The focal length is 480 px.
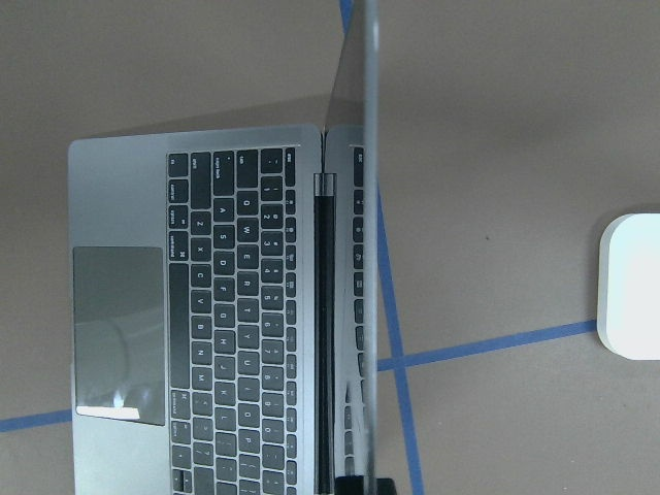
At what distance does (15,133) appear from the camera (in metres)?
0.38

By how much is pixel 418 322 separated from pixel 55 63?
1.172 ft

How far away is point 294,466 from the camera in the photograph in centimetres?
37.6

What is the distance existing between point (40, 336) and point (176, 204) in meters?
0.16

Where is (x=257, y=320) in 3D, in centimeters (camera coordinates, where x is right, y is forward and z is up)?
(-5.6, 37.0, -5.5)

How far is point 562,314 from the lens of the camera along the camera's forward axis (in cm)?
39.3

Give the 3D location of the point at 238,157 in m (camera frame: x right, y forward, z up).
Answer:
(-0.071, 0.374, 0.072)

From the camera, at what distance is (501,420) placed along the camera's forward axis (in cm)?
39.6

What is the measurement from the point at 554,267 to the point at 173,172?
316 mm

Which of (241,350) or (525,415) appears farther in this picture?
(525,415)

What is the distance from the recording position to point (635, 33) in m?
0.39

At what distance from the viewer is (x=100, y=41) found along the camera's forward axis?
1.246ft

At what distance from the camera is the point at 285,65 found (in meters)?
0.38

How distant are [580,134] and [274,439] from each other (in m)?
0.34

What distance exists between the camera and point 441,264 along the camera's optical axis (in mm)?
388

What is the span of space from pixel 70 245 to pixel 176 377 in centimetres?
13.7

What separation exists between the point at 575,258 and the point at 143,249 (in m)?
0.35

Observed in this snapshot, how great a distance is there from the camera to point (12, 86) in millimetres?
380

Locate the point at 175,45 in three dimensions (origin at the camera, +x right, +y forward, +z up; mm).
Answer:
(-123, 380, 162)
